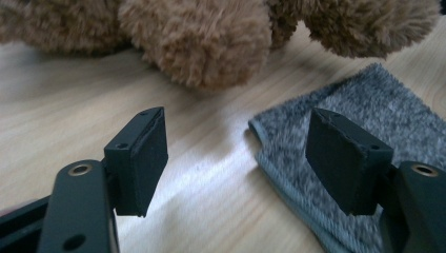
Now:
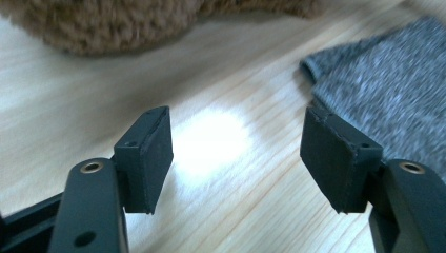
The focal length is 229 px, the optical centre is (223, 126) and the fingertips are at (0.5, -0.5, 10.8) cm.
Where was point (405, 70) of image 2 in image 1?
[356, 121]
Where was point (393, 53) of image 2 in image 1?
[342, 105]
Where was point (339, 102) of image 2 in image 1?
[281, 170]
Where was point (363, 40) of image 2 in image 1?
[314, 92]
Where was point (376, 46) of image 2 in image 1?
[323, 102]
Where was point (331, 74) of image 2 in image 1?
[274, 138]
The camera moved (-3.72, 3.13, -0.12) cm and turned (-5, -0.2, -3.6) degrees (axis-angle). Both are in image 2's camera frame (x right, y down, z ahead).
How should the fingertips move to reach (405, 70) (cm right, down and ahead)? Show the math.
Same point in image 1: (356, 121)
Lens distortion: small
Corrected for the turn = (356, 121) rotated by (5, 0.2, 3.6) degrees = (358, 109)
Parallax in x = 358 - 405 = -47 px
Pixels from centre = 358 - 223 = 135 px
Depth = (focal length * move right - pixels from centre * move ahead) / parallax = (229 * (-3.72) - 135 * (-0.12)) / (-47) = (-851.88 - (-16.2)) / (-47) = -835.68 / (-47) = 17.8 cm
Right of the camera ≈ 14.3 cm
Down from the camera ≈ -4.4 cm
Offset = (right, down, depth) - fingertips = (14.3, -4.4, 17.8) - (0.5, -0.5, 10.8) = (13.8, -3.9, 7.0) cm
Between the fingers? no
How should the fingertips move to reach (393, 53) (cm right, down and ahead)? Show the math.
Same point in image 1: (342, 105)
Lens distortion: small
Corrected for the turn = (342, 105) rotated by (5, 0.2, 3.6) degrees = (346, 92)
Parallax in x = 346 - 393 = -47 px
Pixels from centre = 346 - 223 = 123 px
Depth = (focal length * move right - pixels from centre * move ahead) / parallax = (229 * (-3.72) - 123 * (-0.12)) / (-47) = (-851.88 - (-14.76)) / (-47) = -837.12 / (-47) = 17.8 cm
Right of the camera ≈ 13.4 cm
Down from the camera ≈ -5.8 cm
Offset = (right, down, depth) - fingertips = (13.4, -5.8, 17.8) - (0.5, -0.5, 10.8) = (12.9, -5.3, 7.0) cm
Between the fingers? no
